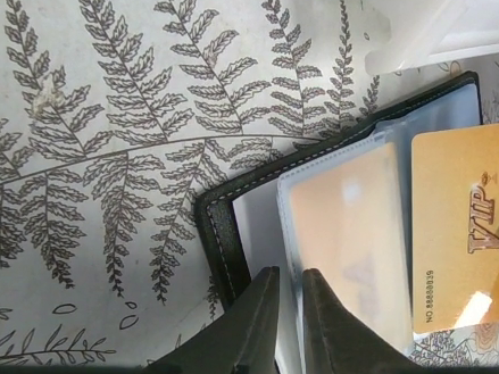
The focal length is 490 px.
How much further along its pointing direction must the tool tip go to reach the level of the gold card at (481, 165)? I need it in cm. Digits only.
4.5
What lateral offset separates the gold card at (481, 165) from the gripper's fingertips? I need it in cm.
6.8 right
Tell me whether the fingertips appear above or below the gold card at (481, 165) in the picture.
below
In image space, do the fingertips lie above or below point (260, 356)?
above
